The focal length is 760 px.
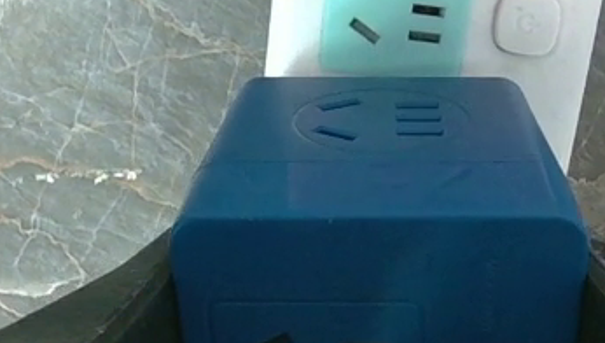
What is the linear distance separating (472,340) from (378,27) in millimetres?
88

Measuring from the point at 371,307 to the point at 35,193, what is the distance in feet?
0.458

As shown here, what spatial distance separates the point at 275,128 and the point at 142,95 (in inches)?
3.51

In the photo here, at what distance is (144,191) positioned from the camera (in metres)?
0.220

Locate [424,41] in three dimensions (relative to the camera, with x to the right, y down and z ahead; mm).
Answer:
(29, -31, 175)

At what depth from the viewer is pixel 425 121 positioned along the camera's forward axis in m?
0.130

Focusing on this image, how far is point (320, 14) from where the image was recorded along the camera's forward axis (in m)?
0.174

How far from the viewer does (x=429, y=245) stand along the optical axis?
10.4 centimetres

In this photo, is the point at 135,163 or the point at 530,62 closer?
the point at 530,62

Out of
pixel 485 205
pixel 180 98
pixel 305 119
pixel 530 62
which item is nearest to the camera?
pixel 485 205

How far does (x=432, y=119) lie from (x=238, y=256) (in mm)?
44

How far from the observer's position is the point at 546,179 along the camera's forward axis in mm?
111

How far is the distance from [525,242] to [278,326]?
3.7 centimetres

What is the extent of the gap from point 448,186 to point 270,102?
1.77 inches

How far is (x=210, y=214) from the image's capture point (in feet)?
0.357

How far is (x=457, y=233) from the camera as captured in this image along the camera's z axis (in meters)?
0.103

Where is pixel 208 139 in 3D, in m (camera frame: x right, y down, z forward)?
(-0.025, -0.009, 0.215)

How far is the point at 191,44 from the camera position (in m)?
0.207

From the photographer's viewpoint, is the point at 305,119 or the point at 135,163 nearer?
the point at 305,119

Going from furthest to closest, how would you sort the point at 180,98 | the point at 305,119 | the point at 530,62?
the point at 180,98 > the point at 530,62 > the point at 305,119

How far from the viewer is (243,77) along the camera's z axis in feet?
0.686

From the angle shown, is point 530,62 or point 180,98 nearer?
point 530,62

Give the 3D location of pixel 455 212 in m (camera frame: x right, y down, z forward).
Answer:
(0.021, 0.006, 0.104)
